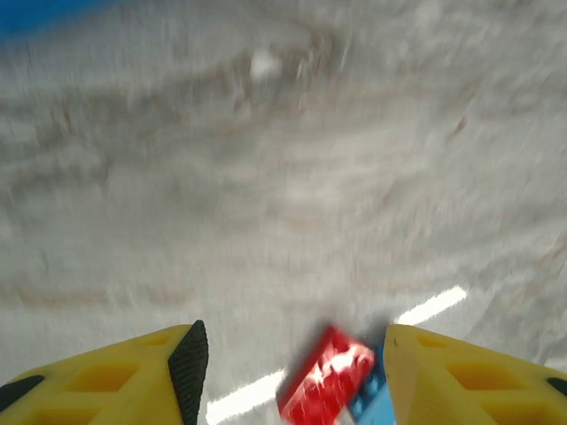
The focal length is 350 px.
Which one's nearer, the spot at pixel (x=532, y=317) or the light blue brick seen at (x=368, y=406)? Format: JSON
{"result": "light blue brick seen at (x=368, y=406)"}
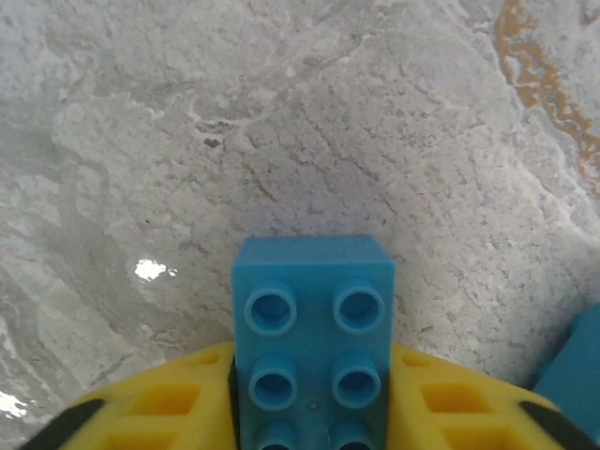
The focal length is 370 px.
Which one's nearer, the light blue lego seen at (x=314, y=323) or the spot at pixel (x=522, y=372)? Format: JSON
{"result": "light blue lego seen at (x=314, y=323)"}
